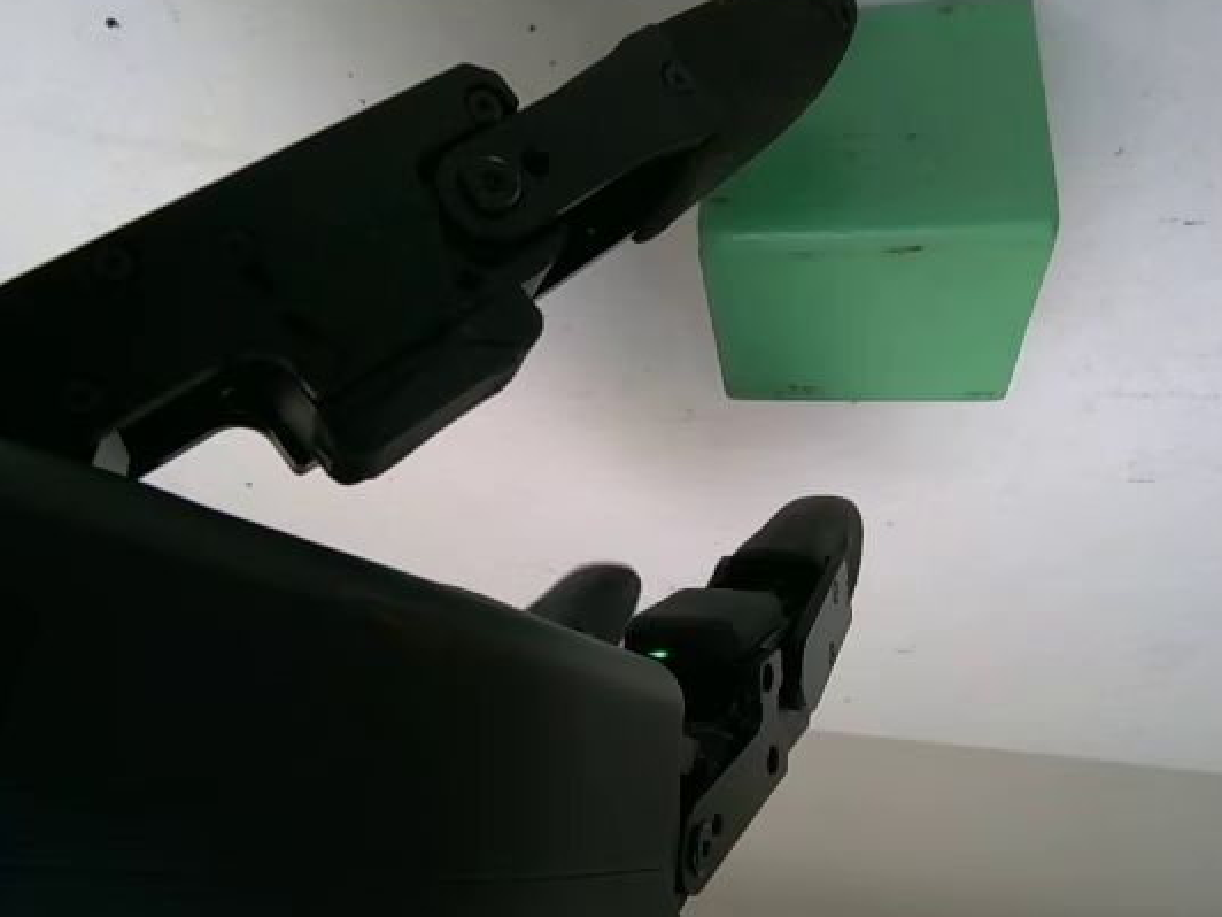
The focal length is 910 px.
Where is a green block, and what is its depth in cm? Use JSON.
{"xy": [874, 256], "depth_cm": 12.8}
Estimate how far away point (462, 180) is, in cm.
8.6
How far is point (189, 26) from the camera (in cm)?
17.1
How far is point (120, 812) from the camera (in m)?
0.053
